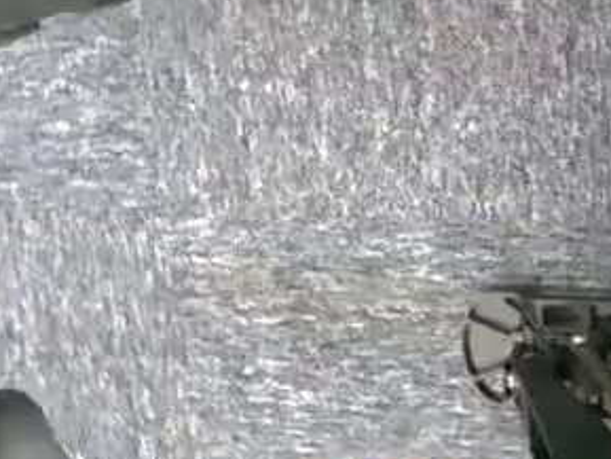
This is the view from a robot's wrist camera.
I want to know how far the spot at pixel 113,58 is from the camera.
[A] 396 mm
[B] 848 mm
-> B
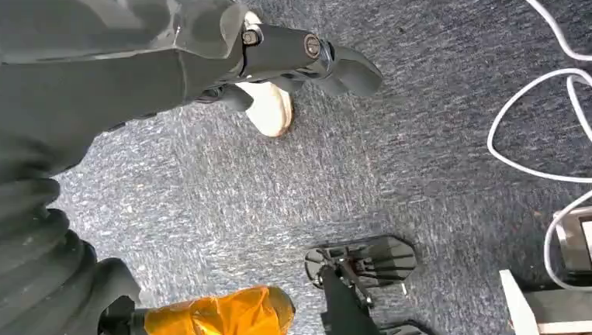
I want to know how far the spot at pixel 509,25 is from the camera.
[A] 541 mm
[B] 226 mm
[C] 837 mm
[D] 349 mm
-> A
